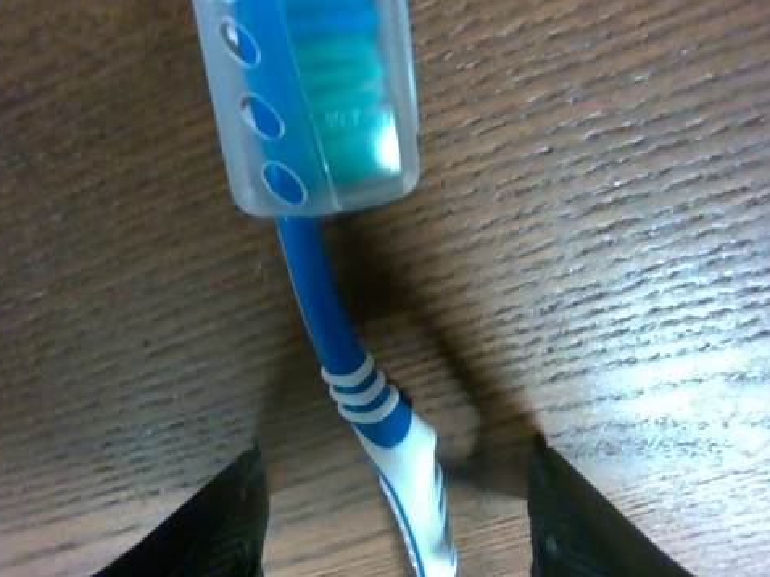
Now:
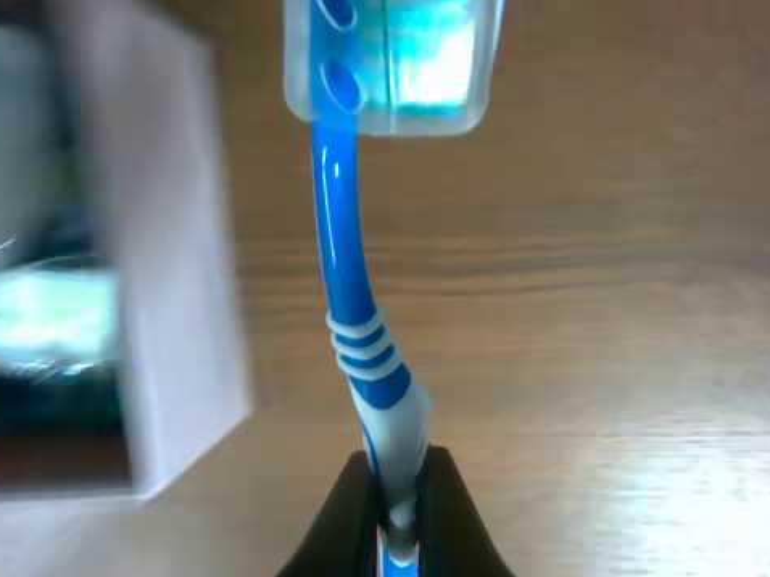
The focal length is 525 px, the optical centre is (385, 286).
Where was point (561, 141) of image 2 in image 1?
[58, 308]
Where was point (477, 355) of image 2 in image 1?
out of view
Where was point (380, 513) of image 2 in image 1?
on the gripper
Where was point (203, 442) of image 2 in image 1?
out of view
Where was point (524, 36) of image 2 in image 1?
out of view
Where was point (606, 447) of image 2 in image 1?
out of view
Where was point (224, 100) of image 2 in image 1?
out of view
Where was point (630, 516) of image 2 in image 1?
out of view
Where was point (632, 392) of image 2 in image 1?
out of view
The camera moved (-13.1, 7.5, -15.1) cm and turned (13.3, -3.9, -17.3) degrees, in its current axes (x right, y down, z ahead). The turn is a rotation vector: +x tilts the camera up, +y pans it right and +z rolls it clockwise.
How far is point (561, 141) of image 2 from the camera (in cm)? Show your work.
In image 1: (58, 308)
Lens distortion: small
Without the rotation = (58, 308) rotated by (-13.3, 3.9, 17.3) degrees = (91, 336)
Shift in x = 91 - 561 = -470 px
Pixels from centre = 91 - 385 = -294 px
Depth = (focal length * move right - pixels from centre * move ahead) / shift = (525 * (-13.1) - (-294) * (-15.1)) / (-470) = (-6877.5 - 4439.4) / (-470) = -11316.9 / (-470) = 24.1 cm
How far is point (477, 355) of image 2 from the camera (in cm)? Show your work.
In image 1: out of view, so can't triangulate
Depth: about 25.8 cm
